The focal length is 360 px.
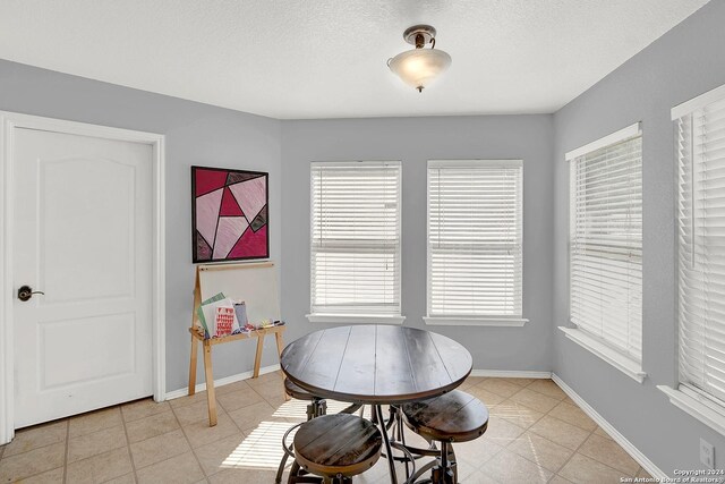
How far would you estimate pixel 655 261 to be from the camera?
214cm

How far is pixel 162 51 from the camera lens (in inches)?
89.2

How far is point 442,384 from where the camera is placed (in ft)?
5.20

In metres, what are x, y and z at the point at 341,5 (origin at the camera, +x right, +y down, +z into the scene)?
(-0.10, -1.18, 1.80)

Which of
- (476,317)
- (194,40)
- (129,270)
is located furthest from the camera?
(476,317)

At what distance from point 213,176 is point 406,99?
1.82 meters

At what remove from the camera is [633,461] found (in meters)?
2.22

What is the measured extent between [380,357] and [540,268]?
88.1 inches

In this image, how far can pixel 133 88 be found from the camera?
2.84 meters

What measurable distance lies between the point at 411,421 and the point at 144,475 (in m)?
1.62

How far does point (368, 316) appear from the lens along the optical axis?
3535 mm

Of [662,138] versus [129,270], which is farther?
[129,270]

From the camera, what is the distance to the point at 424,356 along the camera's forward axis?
193cm

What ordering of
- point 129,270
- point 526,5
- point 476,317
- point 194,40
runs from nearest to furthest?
point 526,5 < point 194,40 < point 129,270 < point 476,317

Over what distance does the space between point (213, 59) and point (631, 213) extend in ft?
9.69

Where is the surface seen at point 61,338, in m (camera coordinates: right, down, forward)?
(-2.21, 0.71, 2.65)

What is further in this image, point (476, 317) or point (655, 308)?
point (476, 317)

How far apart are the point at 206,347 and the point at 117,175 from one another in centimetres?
153

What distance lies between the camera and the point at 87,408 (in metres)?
2.76

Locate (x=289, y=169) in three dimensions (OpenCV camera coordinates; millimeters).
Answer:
(-739, -734, 3641)

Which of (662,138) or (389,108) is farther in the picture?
(389,108)

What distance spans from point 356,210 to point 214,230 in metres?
1.33

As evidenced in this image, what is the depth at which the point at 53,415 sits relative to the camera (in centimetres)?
264
